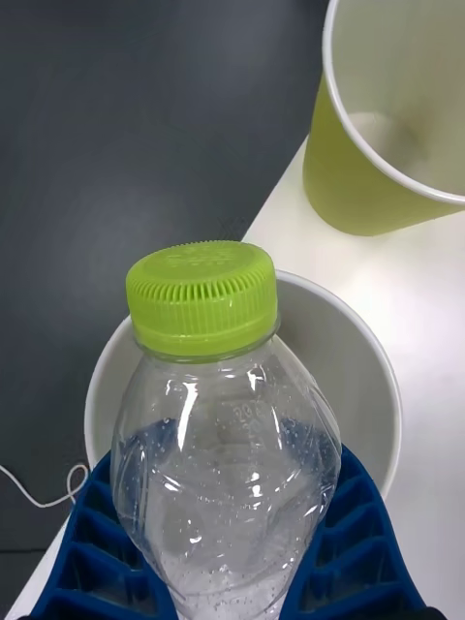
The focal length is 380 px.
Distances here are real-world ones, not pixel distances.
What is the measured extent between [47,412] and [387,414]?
49.78 inches

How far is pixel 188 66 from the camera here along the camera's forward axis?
1.175 meters

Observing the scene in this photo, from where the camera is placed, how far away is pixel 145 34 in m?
1.196

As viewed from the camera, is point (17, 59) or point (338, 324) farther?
point (17, 59)

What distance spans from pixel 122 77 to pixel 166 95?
0.548 ft

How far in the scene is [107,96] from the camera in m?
1.222

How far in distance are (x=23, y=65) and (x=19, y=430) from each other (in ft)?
4.035

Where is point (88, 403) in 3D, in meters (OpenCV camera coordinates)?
(-0.092, 0.059, 0.246)

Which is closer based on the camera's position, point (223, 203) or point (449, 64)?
point (449, 64)

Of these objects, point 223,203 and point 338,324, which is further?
point 223,203

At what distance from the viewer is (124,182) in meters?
1.212

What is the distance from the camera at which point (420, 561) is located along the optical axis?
475mm

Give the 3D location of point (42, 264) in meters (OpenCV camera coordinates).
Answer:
(-0.619, -0.153, 1.243)

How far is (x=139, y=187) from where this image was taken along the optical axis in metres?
1.208

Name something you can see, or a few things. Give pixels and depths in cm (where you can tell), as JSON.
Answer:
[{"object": "gray bin", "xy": [377, 387], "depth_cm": 26.4}, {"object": "plastic bottle", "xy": [227, 455]}, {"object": "lime-green cap", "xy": [202, 295]}, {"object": "green bin", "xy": [369, 184], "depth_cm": 28.2}]

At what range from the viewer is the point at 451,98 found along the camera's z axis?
378 mm

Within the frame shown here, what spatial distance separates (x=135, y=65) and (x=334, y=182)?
3.838 ft

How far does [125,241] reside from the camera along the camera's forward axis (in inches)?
48.63
